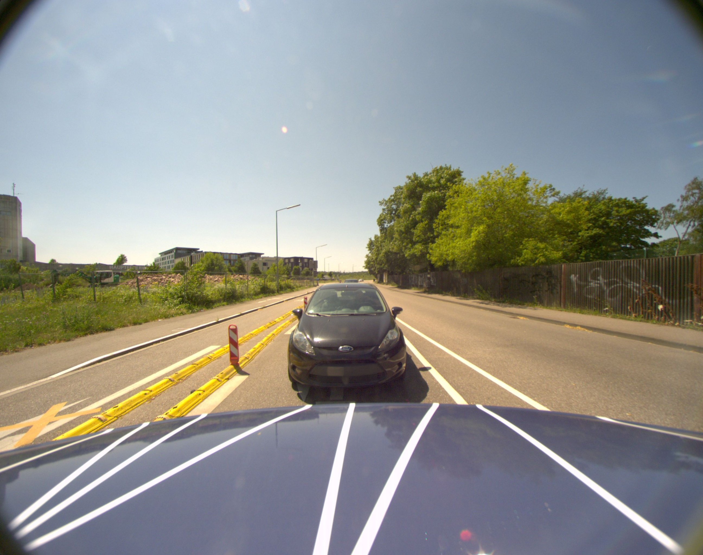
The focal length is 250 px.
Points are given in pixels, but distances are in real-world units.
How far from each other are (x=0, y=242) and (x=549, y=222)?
23.9 m

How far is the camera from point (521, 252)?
12.8 metres

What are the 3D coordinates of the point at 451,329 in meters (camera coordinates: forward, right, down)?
(8.04, 3.22, 1.61)

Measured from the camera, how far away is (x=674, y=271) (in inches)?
289

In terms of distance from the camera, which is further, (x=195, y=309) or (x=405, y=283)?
(x=405, y=283)

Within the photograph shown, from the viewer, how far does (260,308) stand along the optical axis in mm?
14002

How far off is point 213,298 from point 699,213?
79.8 m

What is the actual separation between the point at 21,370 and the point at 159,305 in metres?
7.82

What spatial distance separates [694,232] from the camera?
147ft

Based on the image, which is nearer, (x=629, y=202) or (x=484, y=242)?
(x=484, y=242)

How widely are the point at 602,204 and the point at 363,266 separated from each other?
4907 centimetres

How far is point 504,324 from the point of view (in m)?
9.12

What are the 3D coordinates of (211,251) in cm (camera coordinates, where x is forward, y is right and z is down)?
(6526, -3750, -755)

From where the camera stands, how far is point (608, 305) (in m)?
9.11

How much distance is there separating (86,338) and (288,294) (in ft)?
61.6

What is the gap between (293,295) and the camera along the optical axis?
81.6ft

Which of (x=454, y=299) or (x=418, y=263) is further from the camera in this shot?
(x=418, y=263)

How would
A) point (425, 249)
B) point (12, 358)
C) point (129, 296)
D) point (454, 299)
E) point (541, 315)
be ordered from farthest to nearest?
point (425, 249), point (454, 299), point (129, 296), point (541, 315), point (12, 358)

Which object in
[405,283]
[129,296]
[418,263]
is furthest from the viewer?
[405,283]

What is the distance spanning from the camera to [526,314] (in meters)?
10.7

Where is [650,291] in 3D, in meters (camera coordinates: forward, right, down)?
(7.72, 9.30, 0.34)

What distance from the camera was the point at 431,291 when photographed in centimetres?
2412

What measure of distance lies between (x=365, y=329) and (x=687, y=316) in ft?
33.1
